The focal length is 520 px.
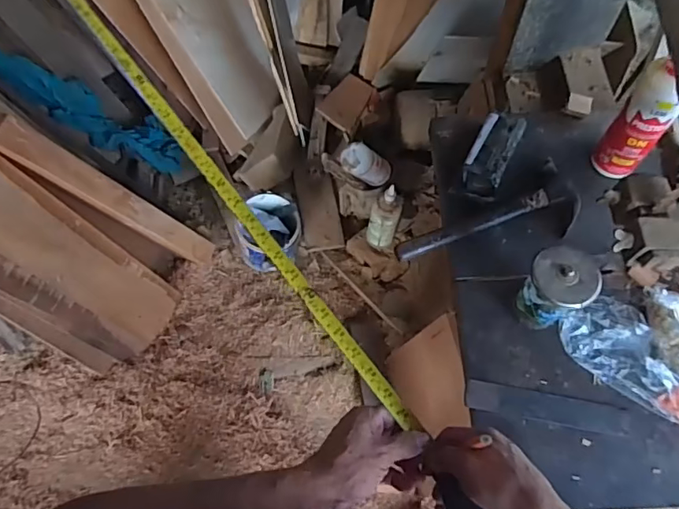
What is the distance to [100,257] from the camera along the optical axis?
140.1 cm

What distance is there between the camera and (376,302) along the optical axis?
1639 mm

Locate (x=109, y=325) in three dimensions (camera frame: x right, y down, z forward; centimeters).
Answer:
(-66.1, 20.3, 149.6)

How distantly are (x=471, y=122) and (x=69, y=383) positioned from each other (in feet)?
4.553

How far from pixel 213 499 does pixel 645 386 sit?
21.10 inches

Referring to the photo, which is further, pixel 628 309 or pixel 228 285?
pixel 228 285

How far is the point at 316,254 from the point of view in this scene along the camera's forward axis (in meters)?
1.710

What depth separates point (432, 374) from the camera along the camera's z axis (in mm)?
1269

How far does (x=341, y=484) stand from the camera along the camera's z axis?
45.2 cm

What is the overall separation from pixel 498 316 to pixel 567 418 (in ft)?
0.502

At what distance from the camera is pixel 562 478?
627mm

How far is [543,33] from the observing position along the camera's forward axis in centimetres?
98.6

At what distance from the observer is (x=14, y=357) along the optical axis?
5.365 feet

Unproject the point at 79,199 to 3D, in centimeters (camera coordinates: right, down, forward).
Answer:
(-65.2, -13.7, 130.3)

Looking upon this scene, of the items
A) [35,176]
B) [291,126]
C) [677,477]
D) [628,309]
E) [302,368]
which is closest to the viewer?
[677,477]

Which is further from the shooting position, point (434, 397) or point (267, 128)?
point (267, 128)

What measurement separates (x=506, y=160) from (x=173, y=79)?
1.299m

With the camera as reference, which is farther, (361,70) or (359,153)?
(361,70)

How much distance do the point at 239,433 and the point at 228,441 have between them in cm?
4.2

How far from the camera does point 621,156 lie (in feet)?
2.514

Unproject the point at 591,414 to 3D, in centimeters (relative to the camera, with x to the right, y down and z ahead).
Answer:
(31.8, 20.2, 65.5)

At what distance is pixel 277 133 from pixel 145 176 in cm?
50.3

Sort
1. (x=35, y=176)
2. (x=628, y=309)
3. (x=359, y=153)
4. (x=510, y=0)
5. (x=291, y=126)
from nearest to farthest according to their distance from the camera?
(x=628, y=309) → (x=510, y=0) → (x=35, y=176) → (x=359, y=153) → (x=291, y=126)
